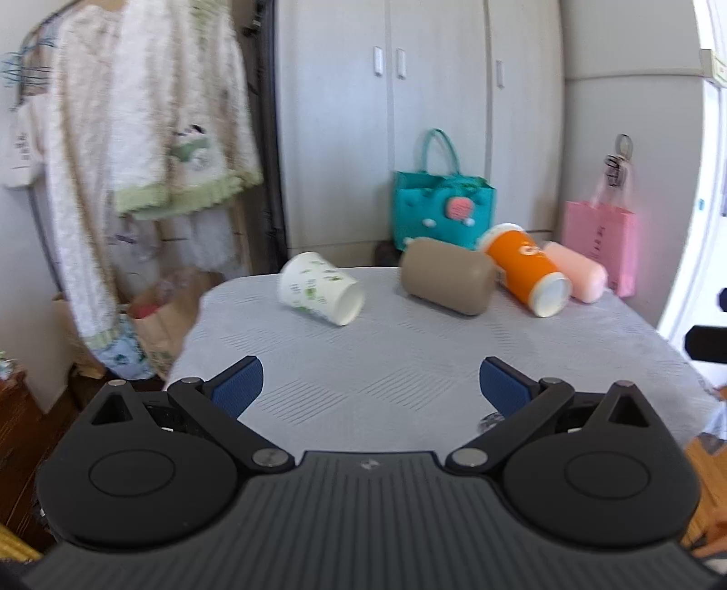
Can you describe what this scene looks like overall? A black gripper reaches over a pale grey table in a room, with several cup-like objects lying on their sides toward the far edge. Behind the table are light-coloured cabinet doors and a couple of colourful bags. Pale clothes hang on the left, above some brown paper bags.
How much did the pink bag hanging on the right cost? I can't tell its price from a photo.
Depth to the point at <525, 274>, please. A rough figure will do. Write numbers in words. Fifteen inches
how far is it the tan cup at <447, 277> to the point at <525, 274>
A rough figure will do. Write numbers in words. Four inches
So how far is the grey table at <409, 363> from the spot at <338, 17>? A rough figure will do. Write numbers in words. Thirty-nine inches
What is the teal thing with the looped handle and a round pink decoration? A teal handbag
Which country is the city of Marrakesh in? Marrakesh is in Morocco.
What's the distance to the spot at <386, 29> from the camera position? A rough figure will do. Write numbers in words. Thirty-three inches
